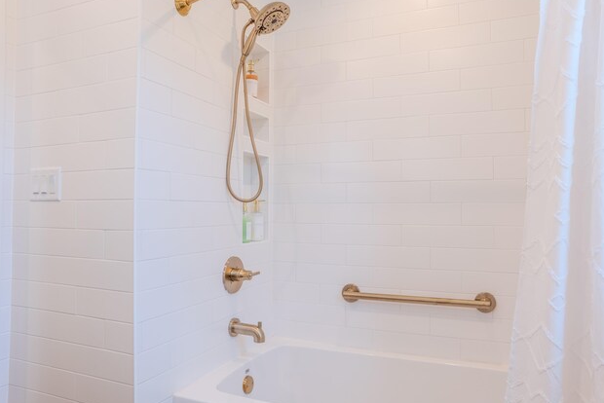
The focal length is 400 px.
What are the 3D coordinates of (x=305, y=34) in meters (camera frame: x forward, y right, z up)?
(2.03, 0.02, 0.85)

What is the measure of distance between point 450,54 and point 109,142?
4.73 feet

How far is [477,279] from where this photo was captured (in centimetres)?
171

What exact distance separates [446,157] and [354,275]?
2.27 ft

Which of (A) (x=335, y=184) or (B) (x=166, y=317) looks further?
(A) (x=335, y=184)

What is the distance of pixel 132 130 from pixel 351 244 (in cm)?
110

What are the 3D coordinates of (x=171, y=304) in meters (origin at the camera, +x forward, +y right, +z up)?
(1.39, -0.45, -0.36)

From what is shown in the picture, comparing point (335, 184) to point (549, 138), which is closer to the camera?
point (549, 138)

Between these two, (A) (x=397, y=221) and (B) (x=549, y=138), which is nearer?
(B) (x=549, y=138)

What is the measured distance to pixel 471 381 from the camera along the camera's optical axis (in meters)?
1.66

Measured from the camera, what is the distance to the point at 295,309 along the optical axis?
2.02 m

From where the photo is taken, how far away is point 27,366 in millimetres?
1409

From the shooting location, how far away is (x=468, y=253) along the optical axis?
5.66 feet

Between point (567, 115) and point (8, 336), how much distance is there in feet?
6.09

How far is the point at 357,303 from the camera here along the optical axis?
1.90 metres

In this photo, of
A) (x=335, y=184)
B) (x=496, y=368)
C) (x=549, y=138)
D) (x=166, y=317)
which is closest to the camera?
(x=549, y=138)

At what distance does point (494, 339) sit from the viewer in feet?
5.53

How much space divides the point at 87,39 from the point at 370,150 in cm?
122

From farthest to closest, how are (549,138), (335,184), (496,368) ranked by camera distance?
(335,184) > (496,368) > (549,138)

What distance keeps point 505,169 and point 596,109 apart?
895 millimetres

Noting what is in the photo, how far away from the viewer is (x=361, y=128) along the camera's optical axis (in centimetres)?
191

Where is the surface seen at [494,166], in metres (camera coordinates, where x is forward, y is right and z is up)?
(1.69, 0.82, 0.15)

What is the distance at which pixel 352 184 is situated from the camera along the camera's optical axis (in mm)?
1920
